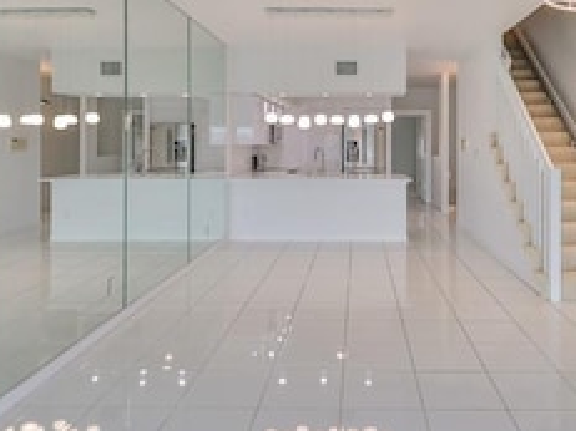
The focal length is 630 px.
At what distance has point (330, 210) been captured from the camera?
9.37m

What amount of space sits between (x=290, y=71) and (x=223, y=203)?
7.12ft

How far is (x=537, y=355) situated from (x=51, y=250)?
12.8ft

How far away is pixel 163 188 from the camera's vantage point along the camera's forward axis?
314 inches

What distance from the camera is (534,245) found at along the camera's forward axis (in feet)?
21.5

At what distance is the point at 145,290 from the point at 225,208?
10.9ft

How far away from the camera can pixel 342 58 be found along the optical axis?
8.96m

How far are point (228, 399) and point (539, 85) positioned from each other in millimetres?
7025

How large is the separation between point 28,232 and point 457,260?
16.8ft

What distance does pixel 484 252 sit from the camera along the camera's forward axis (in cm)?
846

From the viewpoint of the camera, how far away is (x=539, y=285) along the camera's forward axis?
20.3 ft

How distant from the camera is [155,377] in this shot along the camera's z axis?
14.0 feet

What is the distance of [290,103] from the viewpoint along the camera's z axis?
11197mm

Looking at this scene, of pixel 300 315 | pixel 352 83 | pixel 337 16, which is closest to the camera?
pixel 300 315

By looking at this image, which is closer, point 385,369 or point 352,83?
point 385,369

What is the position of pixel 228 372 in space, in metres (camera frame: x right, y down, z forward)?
(-0.36, 0.95, 4.30)

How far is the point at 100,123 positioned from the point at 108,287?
2490 millimetres

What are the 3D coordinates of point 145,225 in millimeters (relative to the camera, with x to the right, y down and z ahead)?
(-1536, 38, 7239)

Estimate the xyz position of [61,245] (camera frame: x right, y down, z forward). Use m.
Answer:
(-1.87, 0.19, 5.58)

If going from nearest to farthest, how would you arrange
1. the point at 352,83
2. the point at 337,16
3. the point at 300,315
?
1. the point at 300,315
2. the point at 337,16
3. the point at 352,83

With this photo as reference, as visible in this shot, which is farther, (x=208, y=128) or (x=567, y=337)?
(x=208, y=128)

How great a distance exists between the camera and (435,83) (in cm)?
1379

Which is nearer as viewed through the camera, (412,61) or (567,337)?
(567,337)
